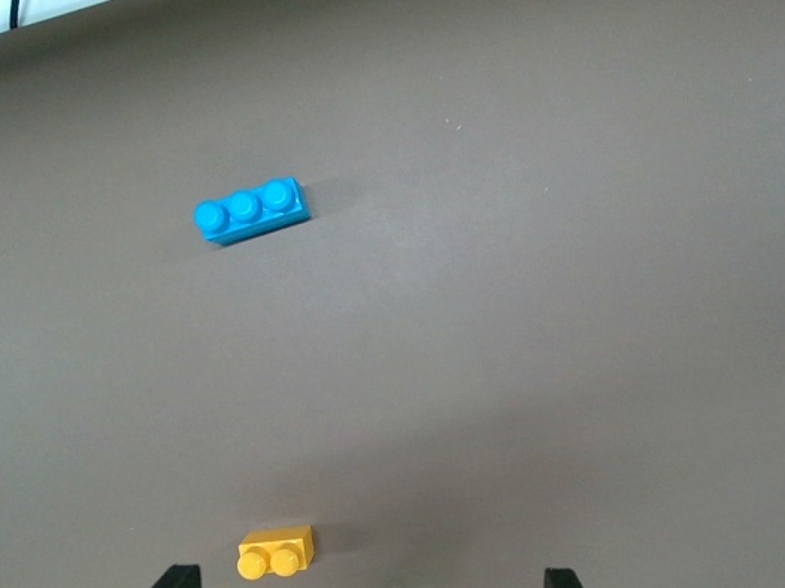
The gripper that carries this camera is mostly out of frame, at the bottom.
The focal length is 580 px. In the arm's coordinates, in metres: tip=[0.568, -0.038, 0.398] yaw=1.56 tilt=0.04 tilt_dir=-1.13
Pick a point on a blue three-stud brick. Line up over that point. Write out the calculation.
Blue three-stud brick: at (252, 212)
Going straight down, the gripper lands at: (418, 380)
Offset right in the image ≈ -0.144 m
Offset up in the image ≈ 0.160 m
Image right, in the arm's axes = (cos(yaw), sin(yaw)) = (cos(1.56), sin(1.56)) = (0.011, 1.000)
Image up, in the arm's axes = (-sin(yaw), cos(yaw)) = (-1.000, 0.011)
Move = offset right · image right + offset up · image up = -0.144 · (0.011, 1.000) + 0.160 · (-1.000, 0.011) = (-0.162, -0.142) m
Goal = tip + move = (0.568, -0.038) + (-0.162, -0.142) = (0.406, -0.180) m
Length of the move = √((-0.162)² + (-0.142)²) = 0.215 m
Already lined up (within 0.02 m)? 0.215 ≥ 0.02, so no
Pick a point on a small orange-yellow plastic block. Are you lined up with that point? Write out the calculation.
Small orange-yellow plastic block: at (282, 552)
Going straight down, the gripper lands at: (418, 380)
Offset right in the image ≈ -0.126 m
Offset up in the image ≈ -0.149 m
Image right, in the arm's axes = (cos(yaw), sin(yaw)) = (cos(1.56), sin(1.56)) = (0.011, 1.000)
Image up, in the arm's axes = (-sin(yaw), cos(yaw)) = (-1.000, 0.011)
Move = offset right · image right + offset up · image up = -0.126 · (0.011, 1.000) + (-0.149) · (-1.000, 0.011) = (0.148, -0.128) m
Goal = tip + move = (0.568, -0.038) + (0.148, -0.128) = (0.716, -0.166) m
Length of the move = √(0.148² + (-0.128)²) = 0.196 m
Lined up (within 0.02 m)? 0.196 ≥ 0.02, so no
